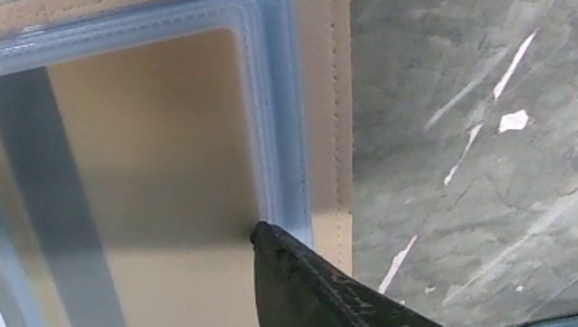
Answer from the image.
Depth estimate for the surface at (373, 251), please.

The image puts the surface at (373, 251) at a depth of 7.4 inches.

Which object lies further away from the lens, the surface at (190, 53) or the surface at (494, 237)?

Measured from the camera, the farther of the surface at (190, 53) and the surface at (494, 237) is the surface at (494, 237).

Camera-wise, the surface at (493, 312) or the surface at (242, 139), which is closer?

From the camera's viewpoint, the closer of the surface at (493, 312) and the surface at (242, 139) is the surface at (242, 139).

